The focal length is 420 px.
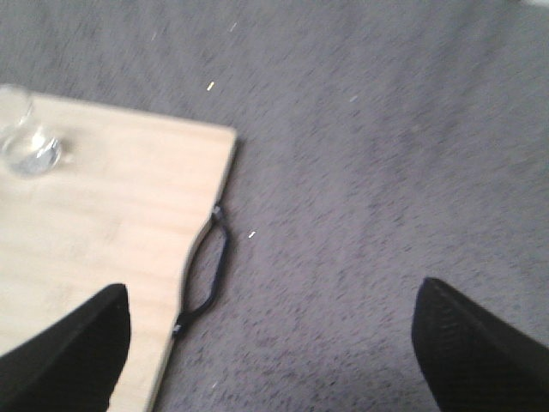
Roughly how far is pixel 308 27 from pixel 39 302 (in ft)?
1.336

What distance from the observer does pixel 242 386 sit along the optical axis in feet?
0.939

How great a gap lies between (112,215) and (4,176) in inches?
3.98

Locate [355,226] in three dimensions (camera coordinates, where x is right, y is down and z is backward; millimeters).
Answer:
(67, 25, -360)

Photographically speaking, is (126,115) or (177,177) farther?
(126,115)

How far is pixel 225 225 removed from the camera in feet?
1.130

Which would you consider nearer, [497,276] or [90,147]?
[497,276]

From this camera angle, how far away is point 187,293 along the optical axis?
0.318 metres

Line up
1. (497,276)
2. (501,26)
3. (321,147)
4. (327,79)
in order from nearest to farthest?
(497,276), (321,147), (327,79), (501,26)

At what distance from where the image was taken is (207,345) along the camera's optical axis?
0.300 meters

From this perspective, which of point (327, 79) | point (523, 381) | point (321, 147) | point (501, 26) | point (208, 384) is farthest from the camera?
point (501, 26)

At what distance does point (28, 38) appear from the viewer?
0.474 m

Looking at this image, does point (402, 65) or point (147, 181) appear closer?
point (147, 181)

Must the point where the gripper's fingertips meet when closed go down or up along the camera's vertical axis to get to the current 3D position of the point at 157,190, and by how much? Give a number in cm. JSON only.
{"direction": "up", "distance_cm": 3.8}

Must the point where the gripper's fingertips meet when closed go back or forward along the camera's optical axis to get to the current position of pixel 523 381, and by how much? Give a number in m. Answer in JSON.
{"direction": "back", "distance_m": 0.048}

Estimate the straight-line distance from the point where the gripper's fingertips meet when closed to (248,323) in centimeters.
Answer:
20.3

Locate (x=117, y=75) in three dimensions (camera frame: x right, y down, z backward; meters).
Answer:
(-0.169, -0.129, -0.447)

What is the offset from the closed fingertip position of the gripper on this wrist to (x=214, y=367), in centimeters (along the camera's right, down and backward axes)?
(-4.4, 8.6, -17.5)

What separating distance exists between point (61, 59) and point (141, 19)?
107 mm

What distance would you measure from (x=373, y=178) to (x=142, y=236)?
209 millimetres

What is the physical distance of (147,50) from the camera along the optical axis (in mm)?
472

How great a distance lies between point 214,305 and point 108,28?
0.359 metres

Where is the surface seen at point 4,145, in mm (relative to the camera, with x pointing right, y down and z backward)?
(-236, -45, -366)

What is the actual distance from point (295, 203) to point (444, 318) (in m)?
0.273

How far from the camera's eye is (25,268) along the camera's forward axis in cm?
30.6

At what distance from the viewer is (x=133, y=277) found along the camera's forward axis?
306 mm

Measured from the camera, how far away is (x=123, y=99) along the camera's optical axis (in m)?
0.427
